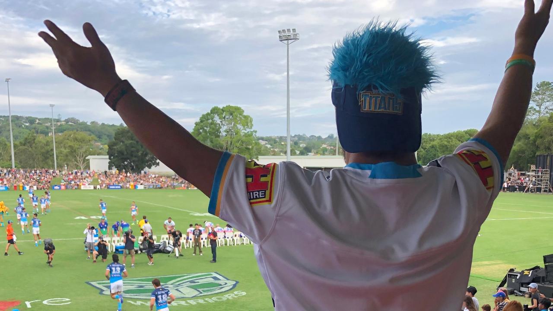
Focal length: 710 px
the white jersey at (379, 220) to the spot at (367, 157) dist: 0.14 m
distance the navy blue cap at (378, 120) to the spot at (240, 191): 0.33 m
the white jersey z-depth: 1.49 m
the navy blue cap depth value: 1.51 m
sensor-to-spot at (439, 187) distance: 1.51 m
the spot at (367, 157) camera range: 1.53 m
